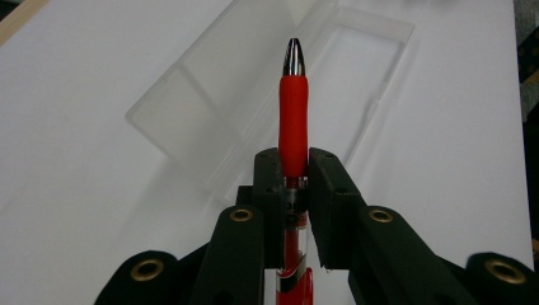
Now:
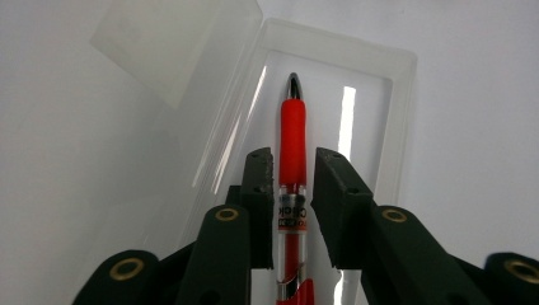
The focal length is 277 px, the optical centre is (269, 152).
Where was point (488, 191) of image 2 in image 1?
[451, 98]
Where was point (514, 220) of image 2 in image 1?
[464, 113]
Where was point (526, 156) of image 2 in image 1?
[479, 86]
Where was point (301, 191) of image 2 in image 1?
on the gripper
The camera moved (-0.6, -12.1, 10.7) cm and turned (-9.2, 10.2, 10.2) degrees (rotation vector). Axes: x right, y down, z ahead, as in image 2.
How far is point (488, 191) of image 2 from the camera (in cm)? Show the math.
Same point in image 1: (451, 98)
Lens distortion: small
Corrected for the turn = (451, 98) rotated by (9.2, -10.2, -10.2) degrees = (379, 31)
Parallax in y = 31 − 191 = -160 px
Pixels from centre = 31 − 152 = -121 px
Depth = (focal length × move down − pixels from centre × move ahead) ÷ parallax = (277 × (-12.1) − (-121) × 10.7) ÷ (-160) = (-3351.7 − (-1294.7)) ÷ (-160) = -2057 ÷ (-160) = 12.9 cm
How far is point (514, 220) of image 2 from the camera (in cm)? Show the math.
Same point in image 1: (464, 113)
Lens distortion: small
Corrected for the turn = (464, 113) rotated by (9.2, -10.2, -10.2) degrees = (392, 44)
Parallax in y = 44 − 220 = -176 px
Pixels from centre = 44 − 152 = -108 px
Depth = (focal length × move down − pixels from centre × move ahead) ÷ parallax = (277 × (-12.1) − (-108) × 10.7) ÷ (-176) = (-3351.7 − (-1155.6)) ÷ (-176) = -2196.1 ÷ (-176) = 12.5 cm
